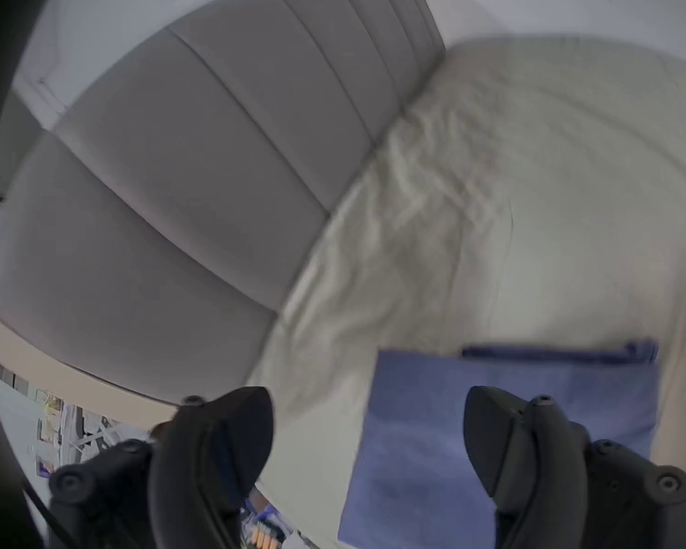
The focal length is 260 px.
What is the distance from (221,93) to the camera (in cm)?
21.6

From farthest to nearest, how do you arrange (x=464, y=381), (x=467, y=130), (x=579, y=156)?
1. (x=467, y=130)
2. (x=579, y=156)
3. (x=464, y=381)

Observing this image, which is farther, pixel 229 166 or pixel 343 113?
pixel 343 113

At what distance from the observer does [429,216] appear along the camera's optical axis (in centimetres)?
29.3

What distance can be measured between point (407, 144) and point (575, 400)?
16.35 inches

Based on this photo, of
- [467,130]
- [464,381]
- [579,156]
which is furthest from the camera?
[467,130]

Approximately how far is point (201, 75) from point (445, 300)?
0.34 metres

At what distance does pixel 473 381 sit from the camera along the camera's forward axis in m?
0.17

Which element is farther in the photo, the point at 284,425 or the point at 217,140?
the point at 284,425

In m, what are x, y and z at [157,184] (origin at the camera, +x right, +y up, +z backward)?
(-0.173, 0.081, -0.197)

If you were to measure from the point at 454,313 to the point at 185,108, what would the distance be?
1.064 feet

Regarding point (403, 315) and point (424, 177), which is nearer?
point (403, 315)

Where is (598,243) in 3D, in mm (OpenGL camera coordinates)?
(237, 29, -166)

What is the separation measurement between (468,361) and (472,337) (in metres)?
0.02

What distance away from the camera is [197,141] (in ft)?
0.70

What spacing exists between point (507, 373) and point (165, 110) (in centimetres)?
37.2

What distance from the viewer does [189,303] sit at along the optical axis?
0.25 meters

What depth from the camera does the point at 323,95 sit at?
32.1cm

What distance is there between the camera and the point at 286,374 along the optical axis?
29.1 cm

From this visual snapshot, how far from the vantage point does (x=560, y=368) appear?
14.2cm

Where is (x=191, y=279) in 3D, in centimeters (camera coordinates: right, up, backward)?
(-16.0, -0.5, -24.9)

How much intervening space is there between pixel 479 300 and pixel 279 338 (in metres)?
0.24

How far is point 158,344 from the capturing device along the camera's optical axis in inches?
9.07
